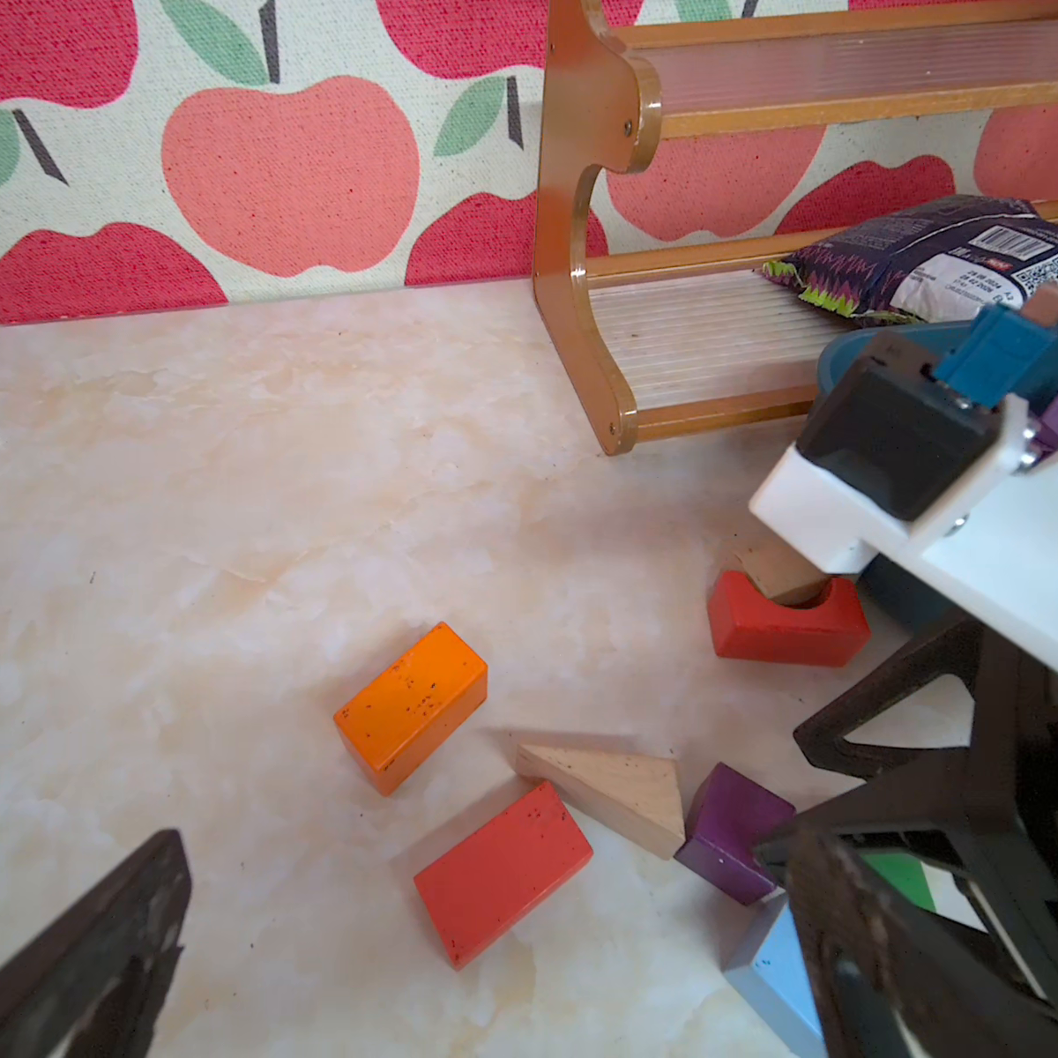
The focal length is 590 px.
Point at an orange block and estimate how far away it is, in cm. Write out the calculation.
Pixel: (423, 696)
Opposite edges: (357, 760), (469, 648)
Apparent span = √((469 − 357)² + (760 − 648)²) = 158 px
True span ≈ 6.0 cm
Depth = focal length × true span ÷ apparent span = 590 × 6.0 ÷ 158 = 22.4 cm
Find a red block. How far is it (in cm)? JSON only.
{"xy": [758, 629], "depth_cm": 25.7}
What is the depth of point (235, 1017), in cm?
19.8
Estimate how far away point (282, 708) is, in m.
0.266
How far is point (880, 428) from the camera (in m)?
0.126
